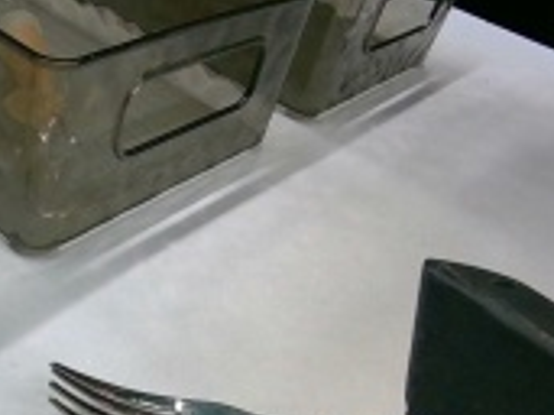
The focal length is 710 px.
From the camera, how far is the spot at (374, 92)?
43.3 cm.
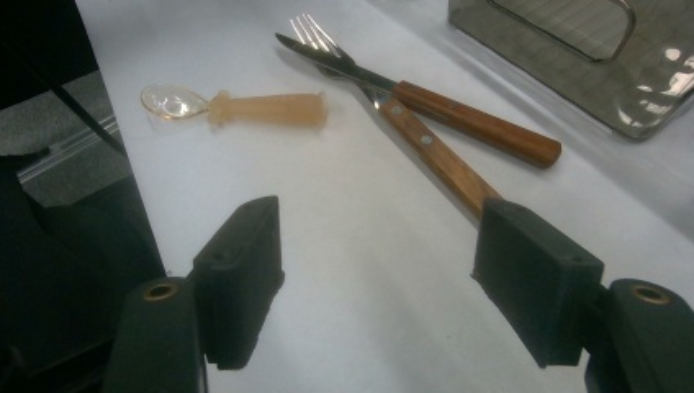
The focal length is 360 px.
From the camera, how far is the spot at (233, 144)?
22.9 cm.
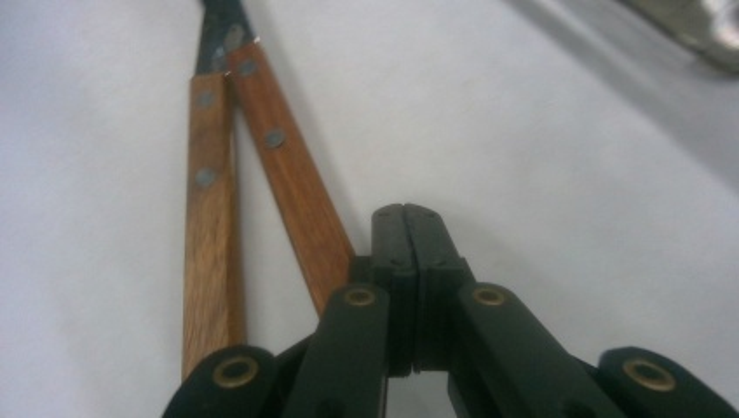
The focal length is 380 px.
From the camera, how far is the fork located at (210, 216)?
9.5 cm.
